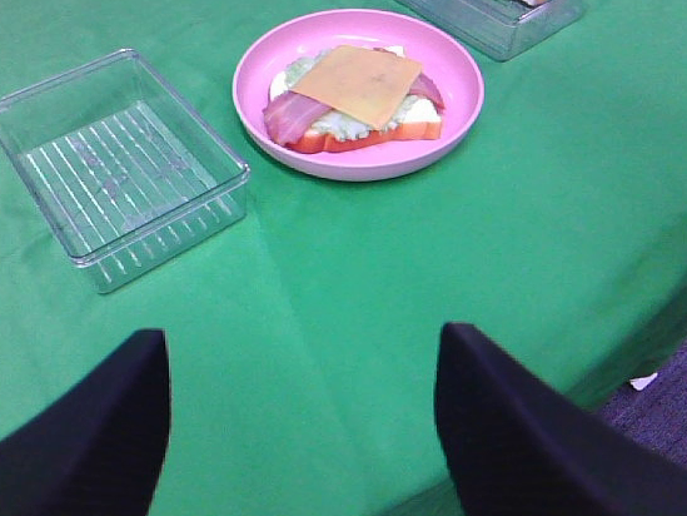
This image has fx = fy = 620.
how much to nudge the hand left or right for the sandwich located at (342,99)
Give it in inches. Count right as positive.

+1.6

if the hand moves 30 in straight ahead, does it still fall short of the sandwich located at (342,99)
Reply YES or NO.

NO

